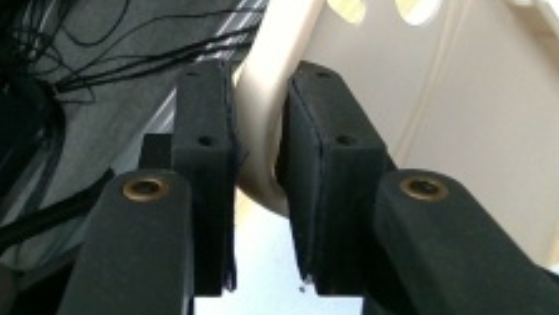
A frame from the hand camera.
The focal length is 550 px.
Tell me how far into the scene the surface at <404, 102> sits, measured from the camera.
Options: 159 mm | 347 mm
Answer: 159 mm
From where this photo was taken, how far away is the surface at <28, 147>?
Options: 1427 mm | 377 mm | 733 mm
Answer: 1427 mm
Estimate the camera's range to the case located at <457, 46>.
Options: 169 mm | 81 mm
Answer: 169 mm
